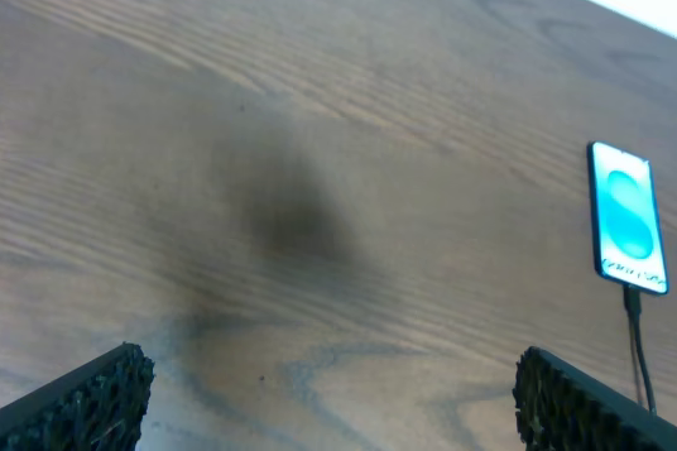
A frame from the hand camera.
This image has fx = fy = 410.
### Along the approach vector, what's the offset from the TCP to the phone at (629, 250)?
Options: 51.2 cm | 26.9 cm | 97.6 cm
26.9 cm

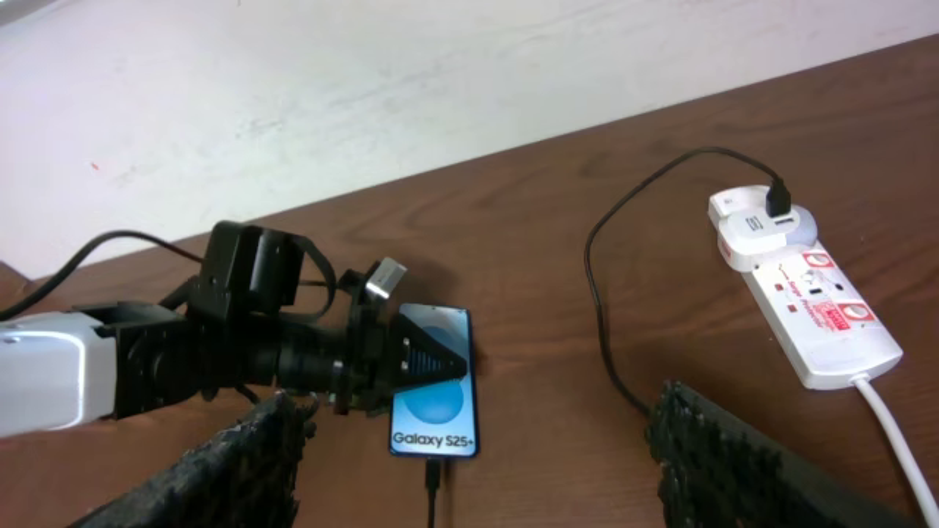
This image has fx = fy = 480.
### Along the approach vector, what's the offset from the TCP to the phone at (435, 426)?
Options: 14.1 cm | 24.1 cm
24.1 cm

